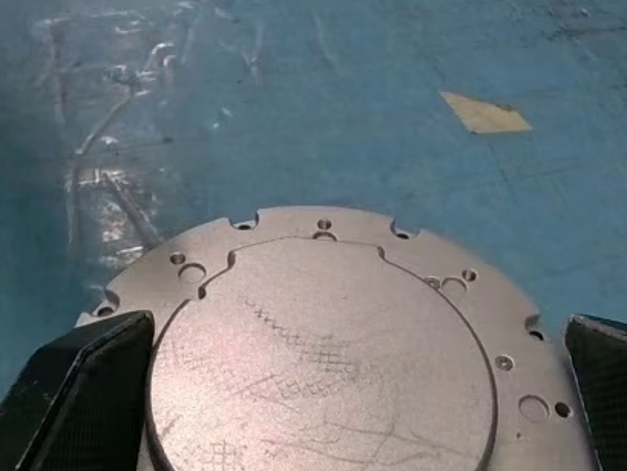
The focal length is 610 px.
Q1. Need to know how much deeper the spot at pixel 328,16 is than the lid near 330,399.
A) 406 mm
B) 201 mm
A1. B) 201 mm

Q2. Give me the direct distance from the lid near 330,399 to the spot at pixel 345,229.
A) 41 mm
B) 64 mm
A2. A) 41 mm

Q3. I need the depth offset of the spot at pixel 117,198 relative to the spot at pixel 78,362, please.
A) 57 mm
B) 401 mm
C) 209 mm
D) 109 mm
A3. D) 109 mm

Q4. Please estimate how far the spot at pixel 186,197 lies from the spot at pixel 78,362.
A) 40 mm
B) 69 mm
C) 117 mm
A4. C) 117 mm

